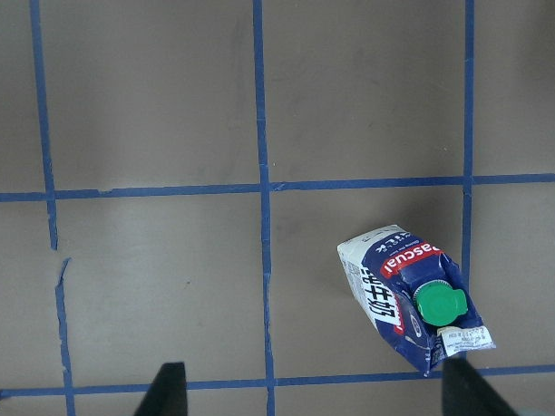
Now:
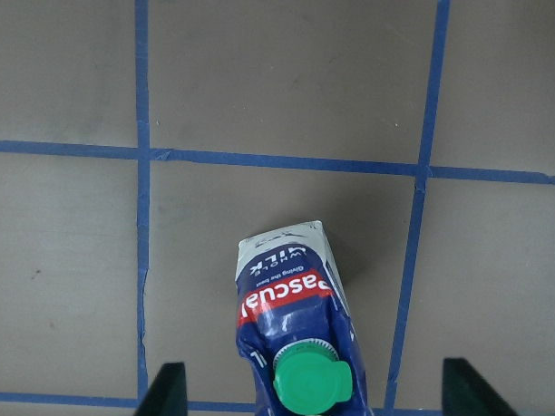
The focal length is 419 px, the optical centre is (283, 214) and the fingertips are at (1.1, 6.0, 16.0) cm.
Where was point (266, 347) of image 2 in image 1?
[408, 287]
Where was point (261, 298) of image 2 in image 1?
[397, 261]
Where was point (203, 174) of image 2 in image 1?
[308, 198]
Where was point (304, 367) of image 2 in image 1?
[436, 295]
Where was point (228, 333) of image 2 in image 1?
[333, 317]
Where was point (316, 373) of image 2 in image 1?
[443, 298]
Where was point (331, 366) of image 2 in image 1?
[452, 293]
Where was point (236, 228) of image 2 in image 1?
[334, 236]
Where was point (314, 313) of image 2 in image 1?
[434, 264]
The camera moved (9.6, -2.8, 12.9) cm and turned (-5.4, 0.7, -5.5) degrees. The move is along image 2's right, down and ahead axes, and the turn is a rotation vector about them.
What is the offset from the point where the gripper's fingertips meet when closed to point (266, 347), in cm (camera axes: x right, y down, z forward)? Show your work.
Match in image 1: (408, 287)
Lens distortion: small
Corrected for the turn = (408, 287) rotated by (5.4, -0.7, 5.5) degrees = (395, 258)
Disparity in x = 395 - 266 = 129 px
Pixels from centre = 395 - 283 = 112 px
Depth = (focal length * move right - pixels from centre * move ahead) / disparity = (419 * 9.6 - 112 * 12.9) / 129 = (4022.4 - 1444.8) / 129 = 2577.6 / 129 = 20.0 cm
Right of the camera = (x - centre x) * depth / focal length = (266 - 283) * 20.0 / 419 = -0.8 cm
Down from the camera = (y - centre y) * depth / focal length = (347 - 214) * 20.0 / 419 = 6.3 cm
From the fingertips = (right, down, depth) - fingertips = (-0.8, 6.3, 20.0) - (1.1, 6.0, 16.0) = (-1.9, 0.3, 4.0) cm
Between the fingers? no
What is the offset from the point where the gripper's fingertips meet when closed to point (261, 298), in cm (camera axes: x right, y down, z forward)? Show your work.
Match in image 1: (397, 261)
Lens distortion: small
Corrected for the turn = (397, 261) rotated by (5.4, -0.7, 5.5) degrees = (388, 232)
Disparity in x = 388 - 261 = 127 px
Pixels from centre = 388 - 283 = 105 px
Depth = (focal length * move right - pixels from centre * move ahead) / disparity = (419 * 9.6 - 105 * 12.9) / 127 = (4022.4 - 1354.5) / 127 = 2667.9 / 127 = 21.0 cm
Right of the camera = (x - centre x) * depth / focal length = (261 - 283) * 21.0 / 419 = -1.1 cm
Down from the camera = (y - centre y) * depth / focal length = (298 - 214) * 21.0 / 419 = 4.2 cm
From the fingertips = (right, down, depth) - fingertips = (-1.1, 4.2, 21.0) - (1.1, 6.0, 16.0) = (-2.2, -1.8, 5.0) cm
Between the fingers? no
